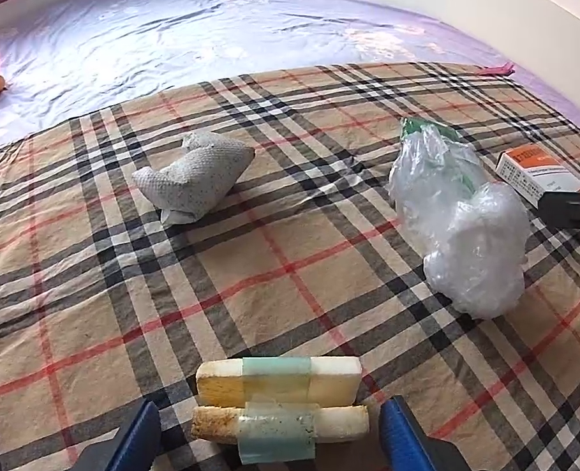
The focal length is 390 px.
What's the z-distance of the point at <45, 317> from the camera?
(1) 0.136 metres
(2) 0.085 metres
(1) 0.136 metres
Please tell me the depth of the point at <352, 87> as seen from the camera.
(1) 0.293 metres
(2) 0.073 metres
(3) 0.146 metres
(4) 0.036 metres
(1) 0.293 metres
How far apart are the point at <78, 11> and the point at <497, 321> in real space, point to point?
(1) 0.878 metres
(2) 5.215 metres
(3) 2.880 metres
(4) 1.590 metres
(4) 1.590 metres
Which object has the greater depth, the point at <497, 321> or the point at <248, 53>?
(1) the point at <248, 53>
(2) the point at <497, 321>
(1) the point at <248, 53>
